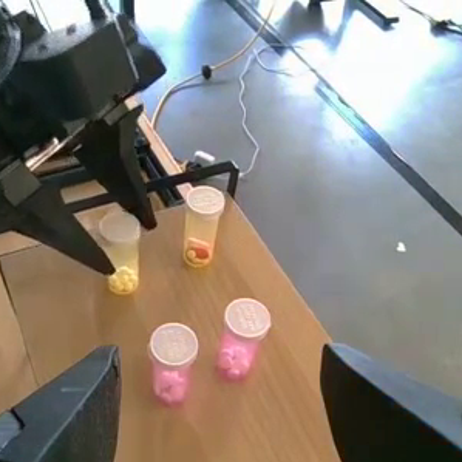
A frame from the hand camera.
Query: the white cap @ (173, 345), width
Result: 26 mm
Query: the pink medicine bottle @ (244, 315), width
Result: 22 mm
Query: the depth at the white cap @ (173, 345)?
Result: 273 mm
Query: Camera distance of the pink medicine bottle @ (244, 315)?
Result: 286 mm
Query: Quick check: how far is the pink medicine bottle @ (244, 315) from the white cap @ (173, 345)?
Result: 45 mm
